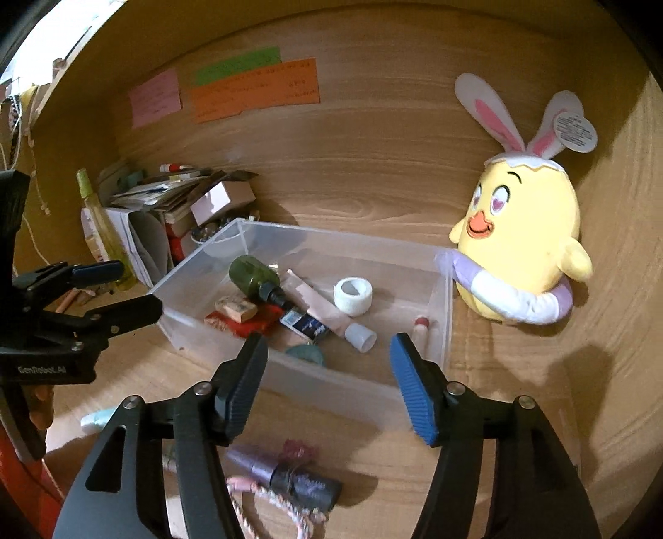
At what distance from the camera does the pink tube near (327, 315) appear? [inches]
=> Roughly 10.1 in
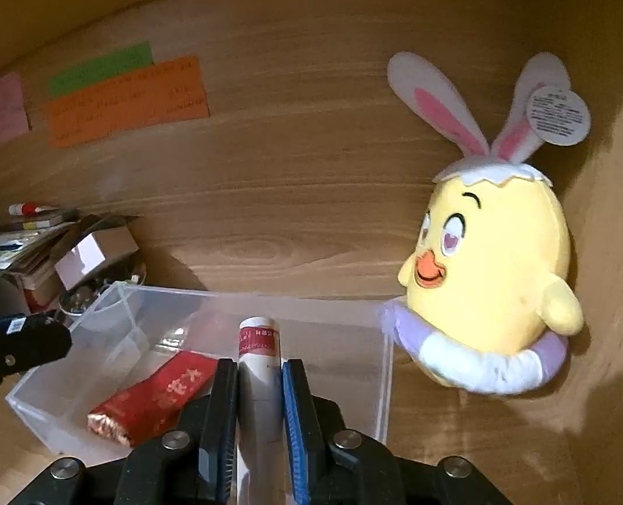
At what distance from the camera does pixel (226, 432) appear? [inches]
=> Roughly 3.0 in
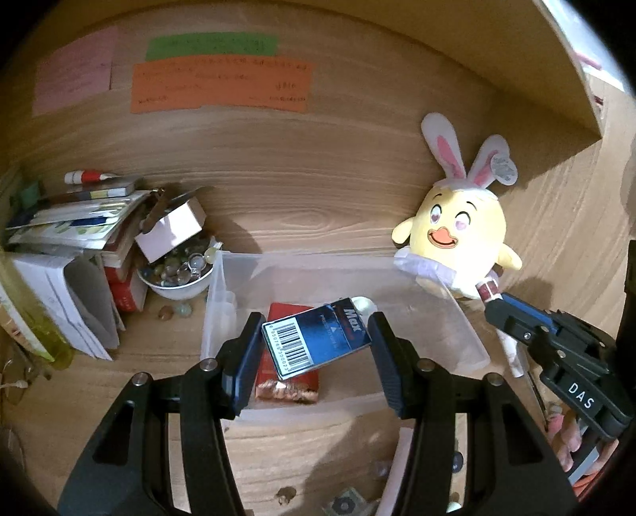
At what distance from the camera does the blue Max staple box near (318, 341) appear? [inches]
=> Roughly 4.2 in
